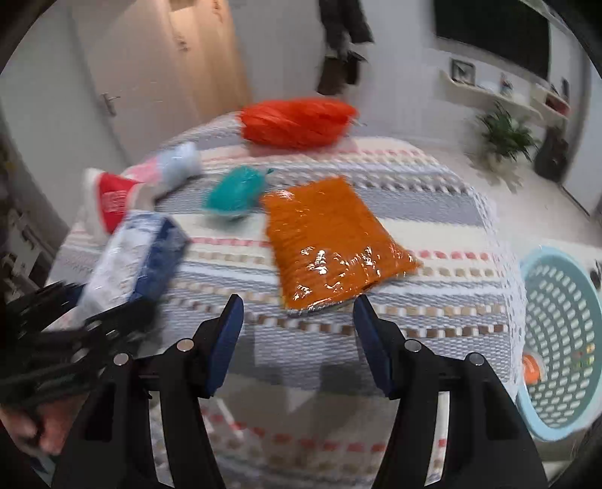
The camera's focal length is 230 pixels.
pixel of the orange packet: (331, 241)
estimated 3D distance, pixel (467, 312) to pixel (485, 350) (cm): 2.9
